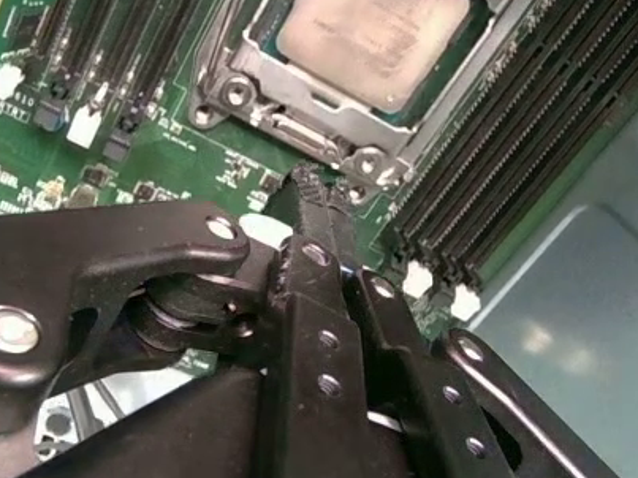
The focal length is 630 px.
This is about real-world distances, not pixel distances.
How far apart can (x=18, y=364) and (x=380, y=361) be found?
60mm

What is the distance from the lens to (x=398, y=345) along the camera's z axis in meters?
0.109

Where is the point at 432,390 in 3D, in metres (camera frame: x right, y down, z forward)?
(0.017, 0.022, 0.095)

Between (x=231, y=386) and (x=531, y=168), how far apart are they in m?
0.157

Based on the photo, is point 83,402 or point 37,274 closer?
point 37,274

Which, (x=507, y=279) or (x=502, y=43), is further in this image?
(x=507, y=279)

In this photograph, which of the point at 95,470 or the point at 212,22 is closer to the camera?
the point at 95,470

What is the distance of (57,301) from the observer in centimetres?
7.4

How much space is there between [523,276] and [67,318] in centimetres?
18.1

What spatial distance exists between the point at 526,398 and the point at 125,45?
13.7 centimetres

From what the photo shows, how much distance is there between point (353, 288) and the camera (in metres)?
0.128

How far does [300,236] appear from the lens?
0.435 ft

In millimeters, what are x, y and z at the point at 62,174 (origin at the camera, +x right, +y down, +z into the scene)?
(-81, -20, 193)

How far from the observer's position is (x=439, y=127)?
19.9cm

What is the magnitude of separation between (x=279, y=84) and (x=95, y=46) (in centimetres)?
5.3

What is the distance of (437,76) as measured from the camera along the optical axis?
0.191m

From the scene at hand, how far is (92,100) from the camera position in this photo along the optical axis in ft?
0.562

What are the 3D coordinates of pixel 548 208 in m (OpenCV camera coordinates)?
(0.077, -0.010, 0.219)

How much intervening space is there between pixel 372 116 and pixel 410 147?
20 mm

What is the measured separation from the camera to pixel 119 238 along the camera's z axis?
3.69 inches

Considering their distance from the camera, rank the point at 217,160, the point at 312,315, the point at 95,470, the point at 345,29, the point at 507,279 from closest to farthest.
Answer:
the point at 95,470 < the point at 312,315 < the point at 345,29 < the point at 217,160 < the point at 507,279

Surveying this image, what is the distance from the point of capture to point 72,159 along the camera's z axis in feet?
0.626

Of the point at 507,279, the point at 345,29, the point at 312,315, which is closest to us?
the point at 312,315
